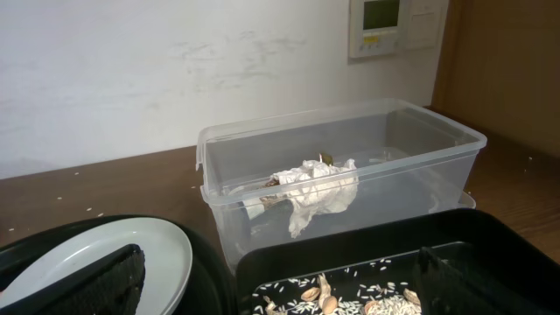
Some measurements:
### how far the plate near x=162, y=240 from gripper fingers
My estimate: 11.8 in.

